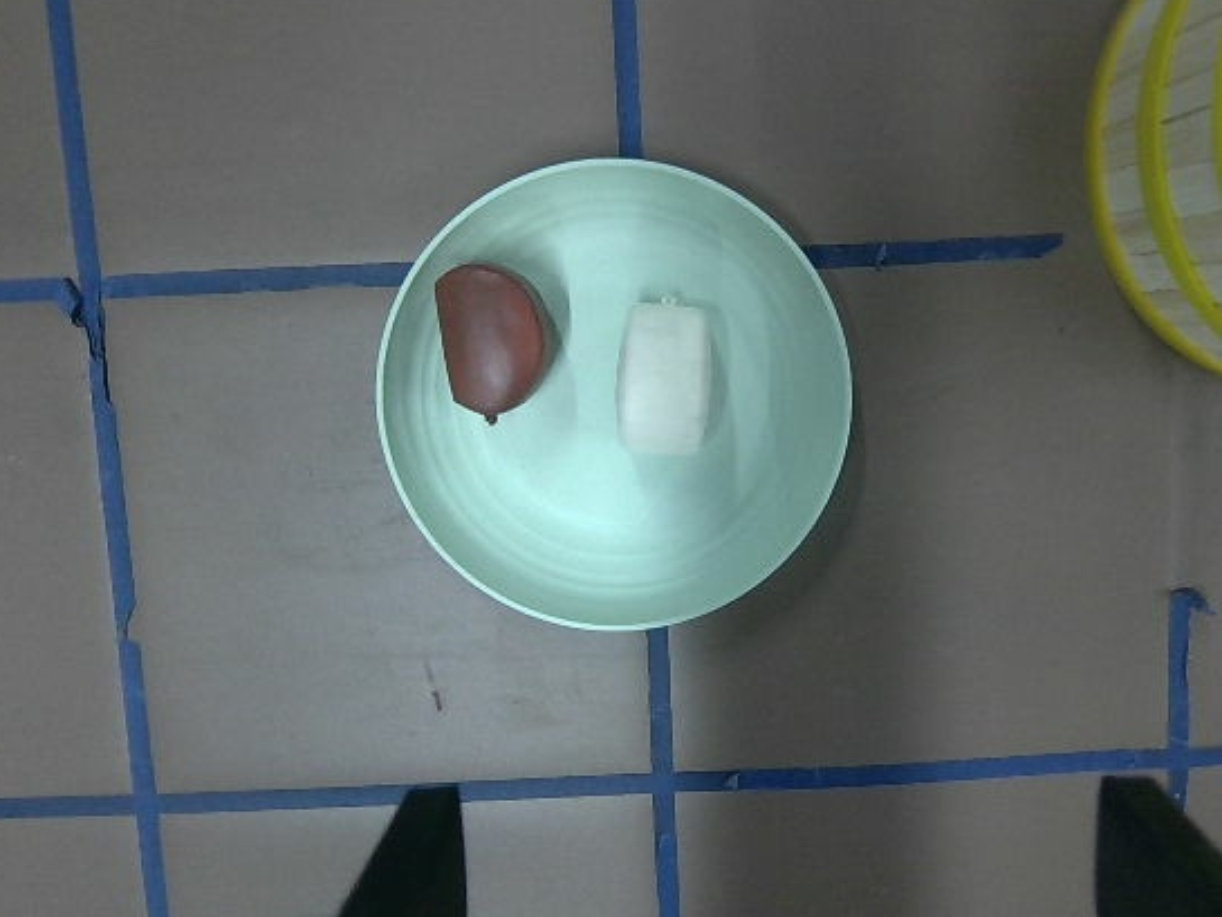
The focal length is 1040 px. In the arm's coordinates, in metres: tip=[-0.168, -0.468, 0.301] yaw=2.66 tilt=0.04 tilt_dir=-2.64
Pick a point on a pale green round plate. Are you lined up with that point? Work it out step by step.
Pale green round plate: at (584, 534)
Going straight down, the gripper lands at: (709, 514)
Error right in the picture: about -0.056 m
Error up in the picture: about -0.007 m
Picture right, in the arm's axes = (cos(yaw), sin(yaw)) = (cos(2.66), sin(2.66)) = (-0.886, 0.463)
Picture up, in the arm's axes = (-sin(yaw), cos(yaw)) = (-0.463, -0.886)
Move = error right * picture right + error up * picture up = -0.056 * (-0.886, 0.463) + (-0.007) * (-0.463, -0.886) = (0.053, -0.020) m
Target = tip + move = (-0.168, -0.468) + (0.053, -0.020) = (-0.115, -0.488) m
Length of the move = sqrt(0.053^2 + (-0.020)^2) = 0.057 m
Lined up (within 0.02 m)? 0.057 >= 0.02, so no
